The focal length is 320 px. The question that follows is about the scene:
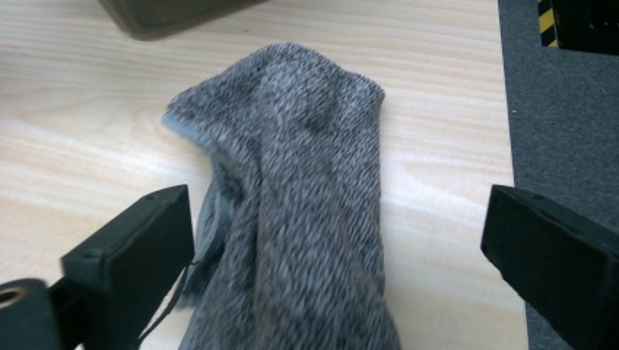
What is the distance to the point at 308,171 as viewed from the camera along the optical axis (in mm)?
125

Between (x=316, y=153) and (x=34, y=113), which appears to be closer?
(x=316, y=153)

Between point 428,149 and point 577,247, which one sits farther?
point 428,149

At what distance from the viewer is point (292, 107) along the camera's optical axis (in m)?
0.141

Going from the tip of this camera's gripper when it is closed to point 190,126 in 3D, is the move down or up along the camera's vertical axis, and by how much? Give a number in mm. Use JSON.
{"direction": "up", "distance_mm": 29}

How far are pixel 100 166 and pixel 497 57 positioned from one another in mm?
259

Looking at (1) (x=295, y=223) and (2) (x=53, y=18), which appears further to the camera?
(2) (x=53, y=18)

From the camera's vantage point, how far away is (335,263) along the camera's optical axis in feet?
0.340

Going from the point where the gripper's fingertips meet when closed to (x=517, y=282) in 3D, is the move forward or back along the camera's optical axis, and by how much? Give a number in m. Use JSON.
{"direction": "back", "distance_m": 0.034}

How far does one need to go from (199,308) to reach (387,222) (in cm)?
9.5

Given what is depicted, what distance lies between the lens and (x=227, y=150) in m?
0.136

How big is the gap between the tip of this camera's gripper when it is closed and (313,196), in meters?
0.009

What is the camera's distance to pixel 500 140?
18.0cm

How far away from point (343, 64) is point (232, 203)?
0.130 m

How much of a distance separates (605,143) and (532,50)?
38.3 centimetres

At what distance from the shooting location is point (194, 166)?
0.587 feet

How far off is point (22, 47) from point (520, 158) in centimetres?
100.9

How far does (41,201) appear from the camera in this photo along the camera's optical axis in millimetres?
172

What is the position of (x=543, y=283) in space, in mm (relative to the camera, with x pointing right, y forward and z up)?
(52, 70, -24)

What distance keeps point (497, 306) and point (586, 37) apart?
134.2 cm

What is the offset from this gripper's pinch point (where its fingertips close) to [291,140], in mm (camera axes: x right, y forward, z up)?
(-16, 20, 21)

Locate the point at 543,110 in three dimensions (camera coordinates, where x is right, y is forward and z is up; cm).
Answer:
(69.5, 93.1, 19.1)

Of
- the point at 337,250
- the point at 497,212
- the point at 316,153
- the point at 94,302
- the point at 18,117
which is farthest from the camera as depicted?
the point at 18,117

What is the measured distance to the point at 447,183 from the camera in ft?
0.554

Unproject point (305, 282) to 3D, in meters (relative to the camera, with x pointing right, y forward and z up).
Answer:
(-0.001, 0.099, -0.034)

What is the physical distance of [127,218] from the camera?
0.069m

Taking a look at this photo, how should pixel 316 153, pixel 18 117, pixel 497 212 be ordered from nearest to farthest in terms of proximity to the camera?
1. pixel 497 212
2. pixel 316 153
3. pixel 18 117
